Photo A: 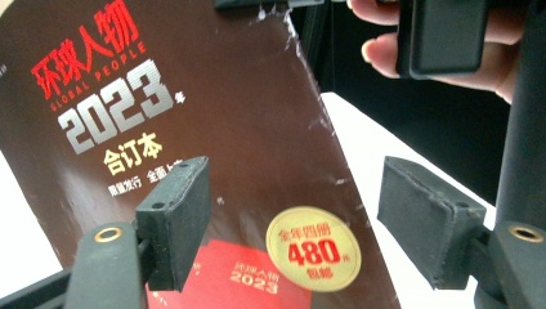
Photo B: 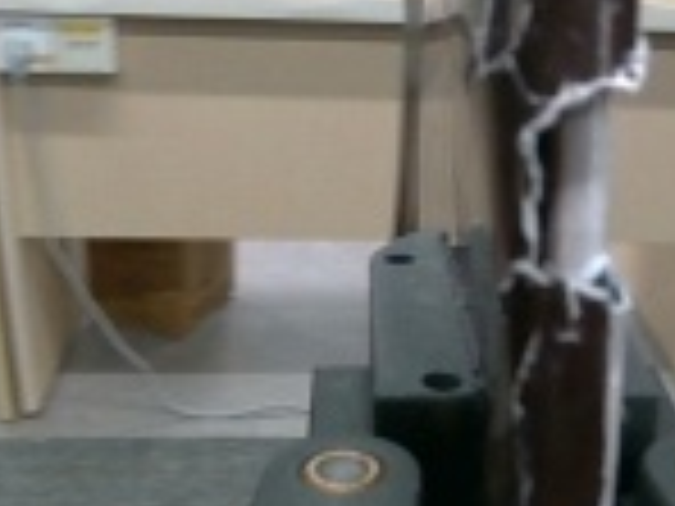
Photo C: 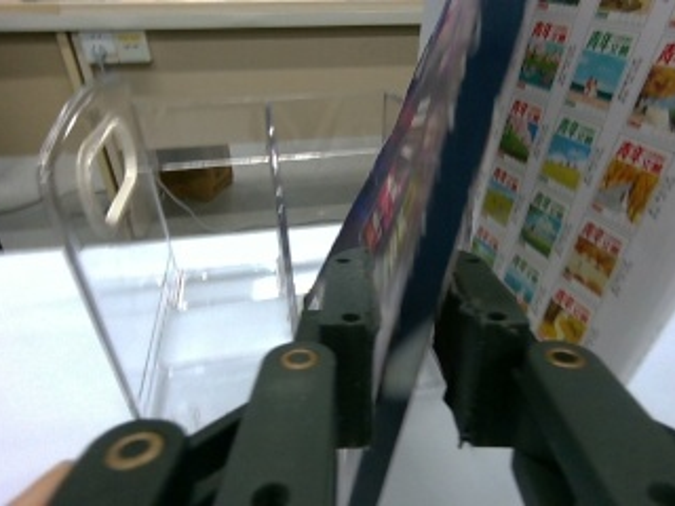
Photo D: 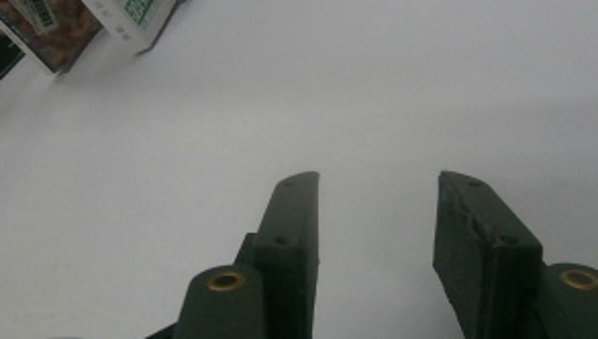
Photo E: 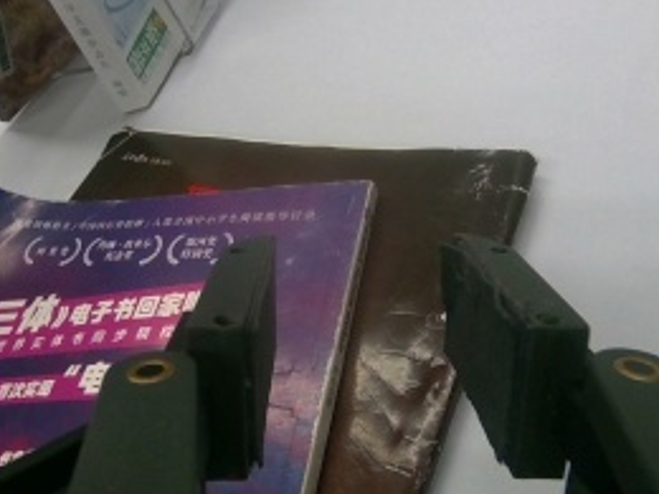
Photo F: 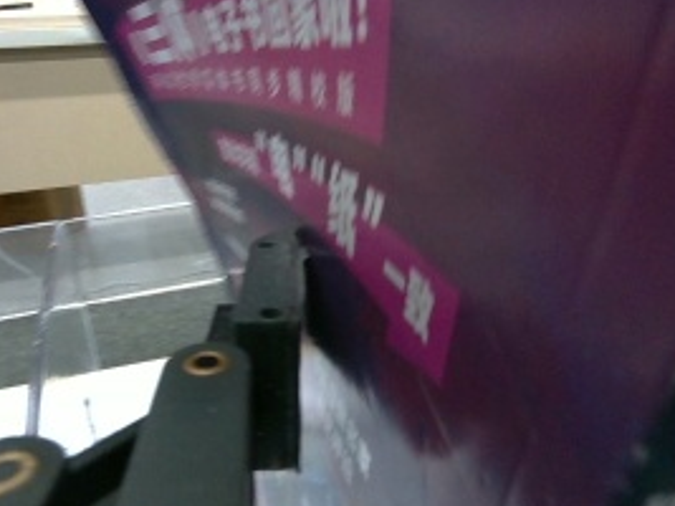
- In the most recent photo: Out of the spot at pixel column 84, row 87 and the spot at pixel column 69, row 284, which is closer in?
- The spot at pixel column 69, row 284 is in front.
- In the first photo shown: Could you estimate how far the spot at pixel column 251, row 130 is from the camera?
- Estimated at 12.3 cm.
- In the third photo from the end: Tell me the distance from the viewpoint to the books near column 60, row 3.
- Roughly 33.6 cm from the viewpoint.
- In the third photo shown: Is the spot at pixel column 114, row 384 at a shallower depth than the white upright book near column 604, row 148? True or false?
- false
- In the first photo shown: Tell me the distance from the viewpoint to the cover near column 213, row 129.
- Maybe 12.8 cm.
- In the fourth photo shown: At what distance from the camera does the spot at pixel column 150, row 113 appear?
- Somewhere near 25.5 cm.
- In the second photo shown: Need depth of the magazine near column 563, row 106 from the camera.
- The depth is 5.6 cm.
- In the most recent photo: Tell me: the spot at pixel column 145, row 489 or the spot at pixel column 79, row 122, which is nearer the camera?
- It's the spot at pixel column 145, row 489.
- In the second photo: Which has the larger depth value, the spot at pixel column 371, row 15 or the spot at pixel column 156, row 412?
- Probably the spot at pixel column 156, row 412.
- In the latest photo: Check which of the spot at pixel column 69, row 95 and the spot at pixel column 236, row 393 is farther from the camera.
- Farther: the spot at pixel column 69, row 95
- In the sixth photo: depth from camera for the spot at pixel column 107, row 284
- Maybe 22.7 cm.
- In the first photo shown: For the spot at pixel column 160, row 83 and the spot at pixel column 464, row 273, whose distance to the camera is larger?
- The spot at pixel column 160, row 83 is further.
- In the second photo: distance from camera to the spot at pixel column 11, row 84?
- Roughly 143.1 cm.
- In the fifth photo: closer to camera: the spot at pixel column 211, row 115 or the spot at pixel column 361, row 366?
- The spot at pixel column 361, row 366 is in front.
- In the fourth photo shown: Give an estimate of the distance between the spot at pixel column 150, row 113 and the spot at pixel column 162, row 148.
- Just about 3.5 cm.
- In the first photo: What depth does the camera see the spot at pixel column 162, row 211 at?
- It's roughly 6.4 cm from the lens.
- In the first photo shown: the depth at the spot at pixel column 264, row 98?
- Estimated at 11.7 cm.
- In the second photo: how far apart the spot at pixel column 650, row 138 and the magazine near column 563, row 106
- Just about 153.1 cm.
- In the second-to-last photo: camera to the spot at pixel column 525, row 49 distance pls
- 22.8 cm.
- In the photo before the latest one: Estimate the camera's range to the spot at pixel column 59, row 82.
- The spot at pixel column 59, row 82 sits about 35.8 cm away.
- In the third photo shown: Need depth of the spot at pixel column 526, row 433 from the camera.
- Its depth is about 7.2 cm.
